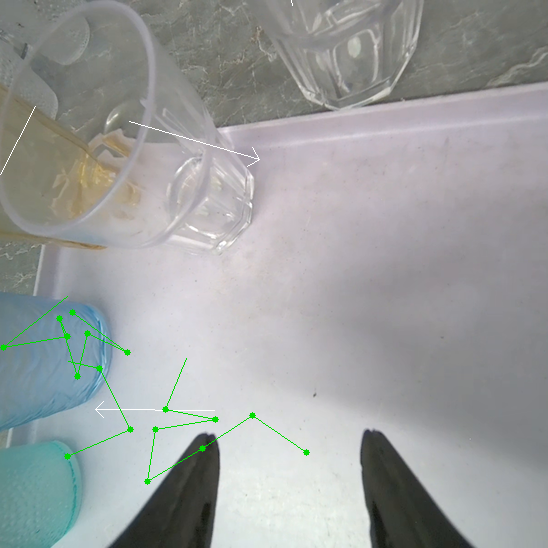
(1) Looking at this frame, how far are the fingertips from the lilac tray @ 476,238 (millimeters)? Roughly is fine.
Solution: Approximately 117 mm
